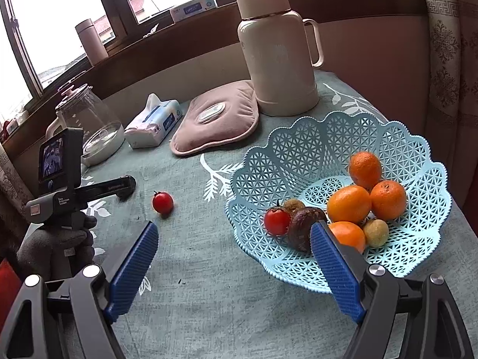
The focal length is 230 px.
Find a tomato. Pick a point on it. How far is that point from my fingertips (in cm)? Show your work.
Where the fingertips would meet: at (234, 227), depth: about 12.9 cm
Tomato: at (277, 219), depth: about 20.3 cm
Forward = object depth - fingertip depth = 20.3 - 12.9 = 7.4 cm
Right of the fingertips: about 4.0 cm
Down from the fingertips: about 1.4 cm
Total distance = sqrt(forward^2 + right^2 + down^2) = sqrt(7.4^2 + 4.0^2 + 1.4^2) = 8.5 cm
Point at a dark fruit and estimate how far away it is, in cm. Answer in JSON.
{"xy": [302, 221], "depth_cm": 18.8}
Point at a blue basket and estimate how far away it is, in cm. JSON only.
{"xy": [304, 160], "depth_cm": 27.6}
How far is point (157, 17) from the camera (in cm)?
64.0
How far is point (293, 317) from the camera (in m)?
0.157
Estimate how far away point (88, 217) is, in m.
0.257
